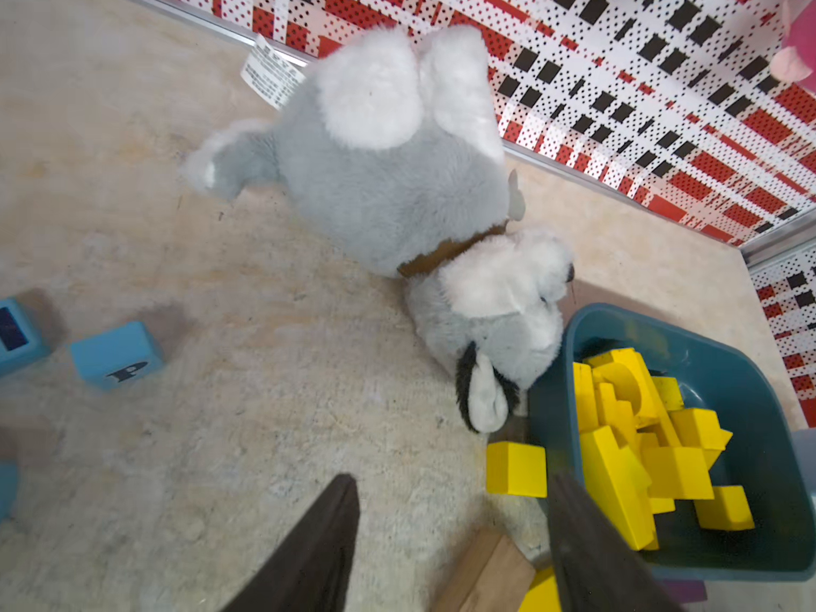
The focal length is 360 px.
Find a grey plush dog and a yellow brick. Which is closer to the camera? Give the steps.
Grey plush dog: at (383, 147), depth ≈ 20.7 cm
Yellow brick: at (515, 472), depth ≈ 23.7 cm
Depths: 20.7 < 23.7
Answer: grey plush dog
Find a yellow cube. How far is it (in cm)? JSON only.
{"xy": [676, 465], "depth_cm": 24.3}
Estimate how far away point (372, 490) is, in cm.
22.4
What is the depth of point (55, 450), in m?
0.174
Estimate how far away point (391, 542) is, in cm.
21.7
